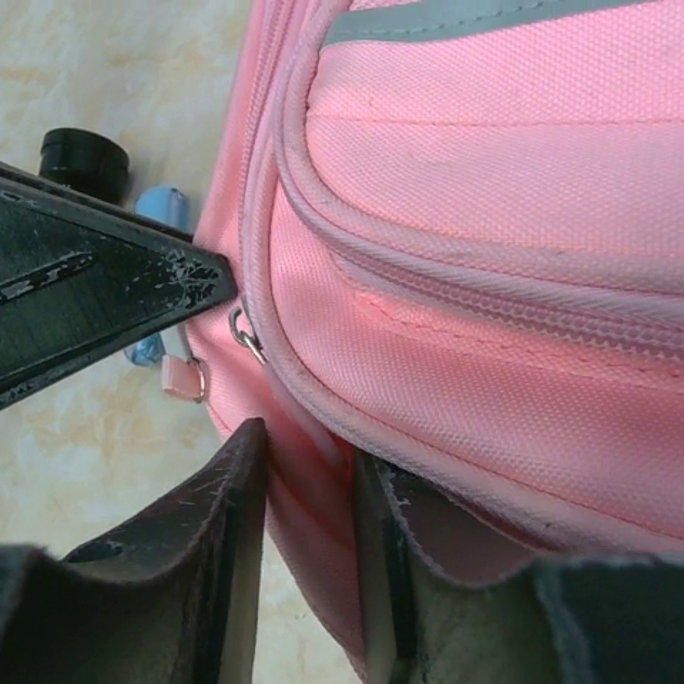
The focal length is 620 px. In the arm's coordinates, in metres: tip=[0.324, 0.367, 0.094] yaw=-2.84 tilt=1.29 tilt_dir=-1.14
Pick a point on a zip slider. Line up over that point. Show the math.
Zip slider: at (245, 338)
Going straight down, the gripper lands at: (311, 430)
Offset right in the image ≈ -0.012 m
Offset up in the image ≈ 0.022 m
Image right, in the arm's axes = (cos(yaw), sin(yaw)) = (cos(-2.84), sin(-2.84)) = (-0.955, -0.297)
Image up, in the arm's axes = (-sin(yaw), cos(yaw)) = (0.297, -0.955)
Move = offset right × image right + offset up × image up = -0.012 × (-0.955, -0.297) + 0.022 × (0.297, -0.955) = (0.018, -0.017) m
New position = tip + move = (0.324, 0.367) + (0.018, -0.017) = (0.342, 0.350) m
Length of the move = √(0.018² + (-0.017)²) = 0.025 m
Lined up before moving (within 0.02 m)? 0.025 ≥ 0.02, so no
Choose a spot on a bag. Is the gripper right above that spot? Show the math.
Bag: at (569, 213)
Going straight down, the gripper lands at: (311, 430)
Offset right in the image ≈ 0.065 m
Offset up in the image ≈ 0.023 m
Image right, in the arm's axes = (cos(yaw), sin(yaw)) = (cos(-2.84), sin(-2.84)) = (-0.955, -0.297)
Image up, in the arm's axes = (-sin(yaw), cos(yaw)) = (0.297, -0.955)
Move = offset right × image right + offset up × image up = 0.065 × (-0.955, -0.297) + 0.023 × (0.297, -0.955) = (-0.055, -0.041) m
New position = tip + move = (0.324, 0.367) + (-0.055, -0.041) = (0.269, 0.326) m
Length of the move = √((-0.055)² + (-0.041)²) = 0.069 m
Lined up (within 0.02 m)? 0.069 ≥ 0.02, so no
